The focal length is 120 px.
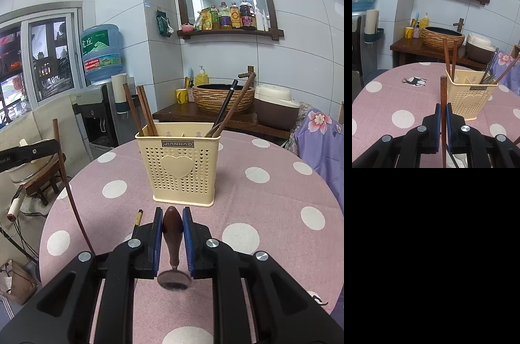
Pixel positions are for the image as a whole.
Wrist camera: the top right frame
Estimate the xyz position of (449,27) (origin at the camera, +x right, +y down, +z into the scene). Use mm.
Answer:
(140, -611, 1141)

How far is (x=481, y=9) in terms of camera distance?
38.47 inches

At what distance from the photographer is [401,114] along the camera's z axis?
34.8 cm

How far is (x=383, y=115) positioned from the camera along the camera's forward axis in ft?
1.070

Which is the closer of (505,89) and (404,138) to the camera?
(404,138)

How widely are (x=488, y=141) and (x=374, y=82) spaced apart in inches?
18.90

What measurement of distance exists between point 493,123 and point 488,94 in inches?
5.64

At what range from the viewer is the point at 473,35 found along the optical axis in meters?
0.790

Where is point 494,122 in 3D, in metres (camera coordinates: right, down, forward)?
(0.215, 0.147, 0.373)

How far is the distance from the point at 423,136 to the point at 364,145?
0.896 feet

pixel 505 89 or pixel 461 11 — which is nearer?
pixel 505 89

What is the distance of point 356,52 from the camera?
2.151 feet

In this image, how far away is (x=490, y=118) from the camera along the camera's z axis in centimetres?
38.7

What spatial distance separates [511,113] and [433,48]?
729mm

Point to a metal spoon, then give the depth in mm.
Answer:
(461,157), 256 mm

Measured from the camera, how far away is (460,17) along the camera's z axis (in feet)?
3.485

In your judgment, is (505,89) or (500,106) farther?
(505,89)

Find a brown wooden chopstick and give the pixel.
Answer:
(443, 90)

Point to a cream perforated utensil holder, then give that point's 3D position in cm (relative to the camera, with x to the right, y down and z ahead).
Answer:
[471,97], at (9.4, 3.7, 29.6)

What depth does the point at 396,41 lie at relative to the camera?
92.5cm

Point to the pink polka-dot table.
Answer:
(390, 97)
